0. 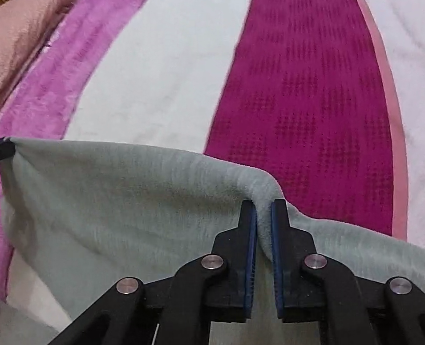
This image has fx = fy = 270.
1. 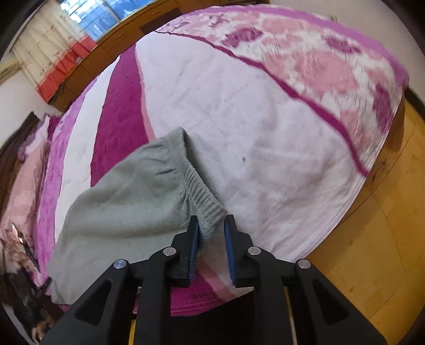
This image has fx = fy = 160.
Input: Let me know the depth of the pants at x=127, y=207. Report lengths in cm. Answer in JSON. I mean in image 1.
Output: {"result_cm": 18.2}
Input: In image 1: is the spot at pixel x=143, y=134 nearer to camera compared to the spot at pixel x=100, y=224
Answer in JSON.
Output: {"result": false}
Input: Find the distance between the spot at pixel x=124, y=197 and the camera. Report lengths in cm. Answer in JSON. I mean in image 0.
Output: {"result_cm": 20.3}
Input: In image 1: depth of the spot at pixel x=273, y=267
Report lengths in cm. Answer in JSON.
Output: {"result_cm": 6.5}
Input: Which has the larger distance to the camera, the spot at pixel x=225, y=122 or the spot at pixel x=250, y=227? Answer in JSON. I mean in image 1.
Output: {"result": "spot at pixel x=225, y=122"}
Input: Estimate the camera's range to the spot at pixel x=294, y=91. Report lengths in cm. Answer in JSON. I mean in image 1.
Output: {"result_cm": 16.6}
